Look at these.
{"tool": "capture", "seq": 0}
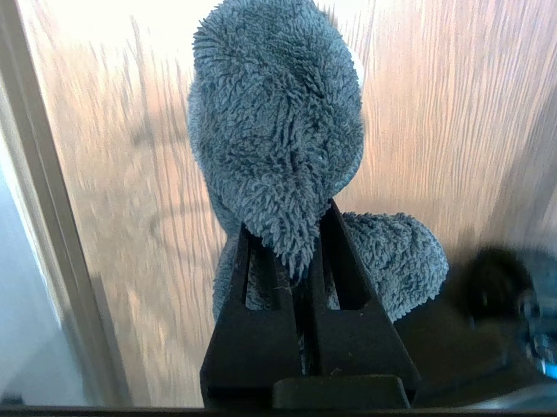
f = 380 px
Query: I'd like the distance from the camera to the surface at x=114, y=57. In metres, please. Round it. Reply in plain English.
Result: The range from the camera to the surface at x=114, y=57 is 0.41 metres.
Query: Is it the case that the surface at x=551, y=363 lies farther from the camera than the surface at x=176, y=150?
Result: No.
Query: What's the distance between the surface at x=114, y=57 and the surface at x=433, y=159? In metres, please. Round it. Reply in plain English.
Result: Straight-line distance, the surface at x=114, y=57 to the surface at x=433, y=159: 0.40 metres.
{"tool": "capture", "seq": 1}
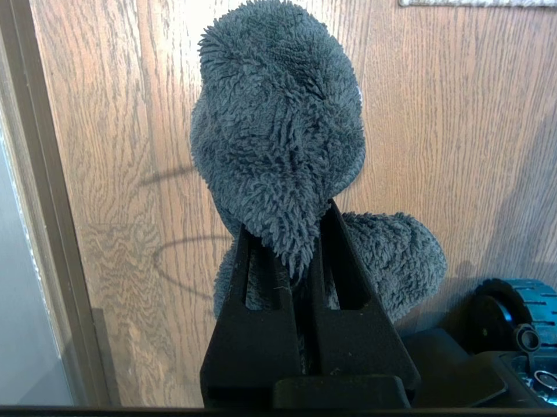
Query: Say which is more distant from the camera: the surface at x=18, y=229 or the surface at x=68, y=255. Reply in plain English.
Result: Between the surface at x=18, y=229 and the surface at x=68, y=255, the greater distance from the camera belongs to the surface at x=68, y=255.
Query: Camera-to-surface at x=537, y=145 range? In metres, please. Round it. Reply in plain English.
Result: In camera coordinates, the surface at x=537, y=145 has a depth of 0.49 metres.
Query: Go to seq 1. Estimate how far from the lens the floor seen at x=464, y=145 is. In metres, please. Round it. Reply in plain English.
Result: The photo places the floor seen at x=464, y=145 at a depth of 0.49 metres.
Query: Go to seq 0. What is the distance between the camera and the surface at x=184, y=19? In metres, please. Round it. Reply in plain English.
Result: Relative to the camera, the surface at x=184, y=19 sits at a depth of 0.40 metres.
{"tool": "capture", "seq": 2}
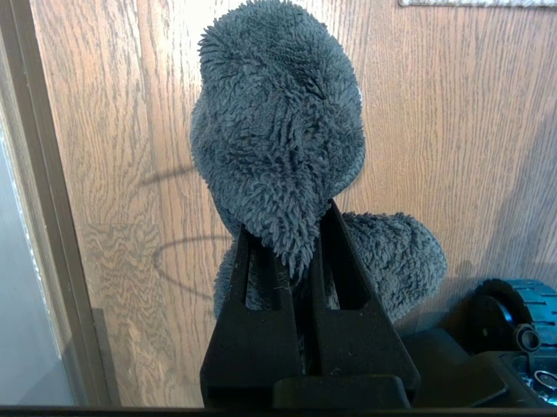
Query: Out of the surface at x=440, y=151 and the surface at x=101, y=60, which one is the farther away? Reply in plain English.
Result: Measured from the camera, the farther of the surface at x=440, y=151 and the surface at x=101, y=60 is the surface at x=440, y=151.
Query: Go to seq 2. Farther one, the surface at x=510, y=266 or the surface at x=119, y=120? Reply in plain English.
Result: Looking at the surface at x=510, y=266 and the surface at x=119, y=120, the one further back is the surface at x=510, y=266.
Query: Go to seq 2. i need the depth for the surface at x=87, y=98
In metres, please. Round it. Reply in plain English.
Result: The z-distance from the camera to the surface at x=87, y=98 is 0.44 metres.
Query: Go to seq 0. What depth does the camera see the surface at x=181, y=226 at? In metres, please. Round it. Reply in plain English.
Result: The photo places the surface at x=181, y=226 at a depth of 0.52 metres.
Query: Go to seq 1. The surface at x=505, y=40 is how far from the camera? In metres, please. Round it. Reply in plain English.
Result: Along the camera's viewing axis, the surface at x=505, y=40 is 0.44 metres out.
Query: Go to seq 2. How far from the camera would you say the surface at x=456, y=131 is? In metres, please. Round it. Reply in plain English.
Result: The camera sees the surface at x=456, y=131 at a depth of 0.48 metres.
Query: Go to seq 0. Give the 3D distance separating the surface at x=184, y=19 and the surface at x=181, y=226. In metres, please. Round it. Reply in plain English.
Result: The distance from the surface at x=184, y=19 to the surface at x=181, y=226 is 0.26 metres.
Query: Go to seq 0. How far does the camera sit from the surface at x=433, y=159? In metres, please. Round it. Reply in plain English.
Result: The surface at x=433, y=159 sits 0.49 metres from the camera.
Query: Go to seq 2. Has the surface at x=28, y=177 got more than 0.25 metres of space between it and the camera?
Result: Yes.
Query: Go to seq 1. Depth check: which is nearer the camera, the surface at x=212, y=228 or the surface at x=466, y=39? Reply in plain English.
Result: Between the surface at x=212, y=228 and the surface at x=466, y=39, the one more in the foreground is the surface at x=466, y=39.
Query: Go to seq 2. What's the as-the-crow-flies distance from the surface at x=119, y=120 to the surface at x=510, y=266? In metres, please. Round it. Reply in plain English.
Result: From the surface at x=119, y=120 to the surface at x=510, y=266 it is 0.57 metres.
